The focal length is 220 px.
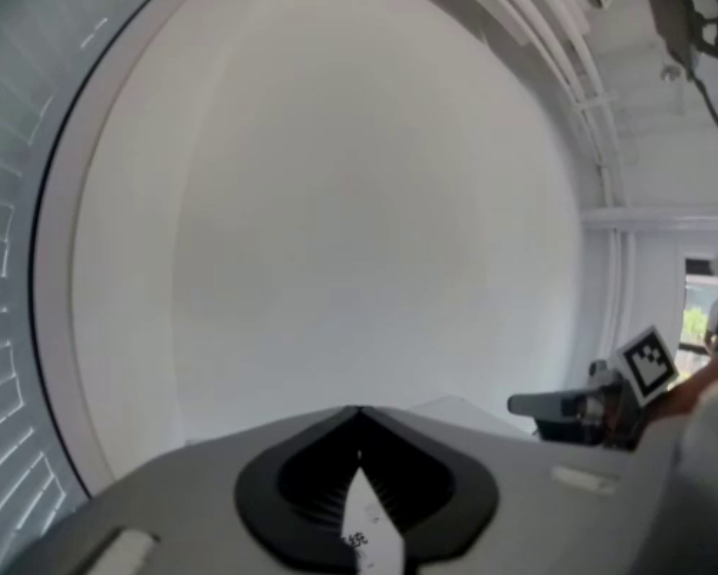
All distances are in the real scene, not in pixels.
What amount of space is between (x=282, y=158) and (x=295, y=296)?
0.281 metres

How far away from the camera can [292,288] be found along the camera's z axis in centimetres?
41.4

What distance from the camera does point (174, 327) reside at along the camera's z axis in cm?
31.5

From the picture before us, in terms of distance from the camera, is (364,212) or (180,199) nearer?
(180,199)

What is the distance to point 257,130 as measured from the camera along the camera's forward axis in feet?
1.207

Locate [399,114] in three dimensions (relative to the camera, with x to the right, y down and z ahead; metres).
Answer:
(0.109, -0.465, 0.500)

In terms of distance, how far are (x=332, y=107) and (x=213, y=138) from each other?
0.277m

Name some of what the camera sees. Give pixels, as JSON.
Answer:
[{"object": "book", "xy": [374, 546]}]

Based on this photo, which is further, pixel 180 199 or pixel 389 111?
pixel 389 111

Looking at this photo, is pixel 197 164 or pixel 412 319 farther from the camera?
pixel 412 319

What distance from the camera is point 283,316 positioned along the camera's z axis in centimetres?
40.8

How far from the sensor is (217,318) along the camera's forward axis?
351 mm

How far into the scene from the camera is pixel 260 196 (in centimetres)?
38.0

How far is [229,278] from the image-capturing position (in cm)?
36.0

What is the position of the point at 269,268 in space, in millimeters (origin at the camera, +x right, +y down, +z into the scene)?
(-169, -38, 393)

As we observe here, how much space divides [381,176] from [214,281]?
0.425 meters

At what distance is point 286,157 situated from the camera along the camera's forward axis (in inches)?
15.67

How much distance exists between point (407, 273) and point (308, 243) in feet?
0.801
